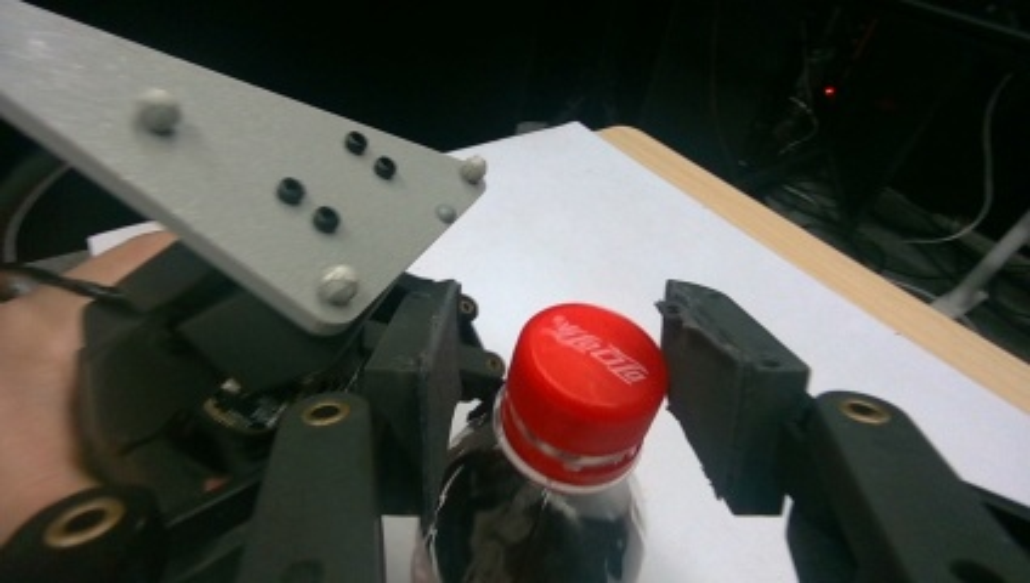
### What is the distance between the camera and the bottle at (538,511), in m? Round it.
0.12 metres

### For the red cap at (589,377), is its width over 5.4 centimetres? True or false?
false

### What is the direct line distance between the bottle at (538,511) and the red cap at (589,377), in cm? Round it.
5 centimetres

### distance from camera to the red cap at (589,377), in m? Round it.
0.09 metres

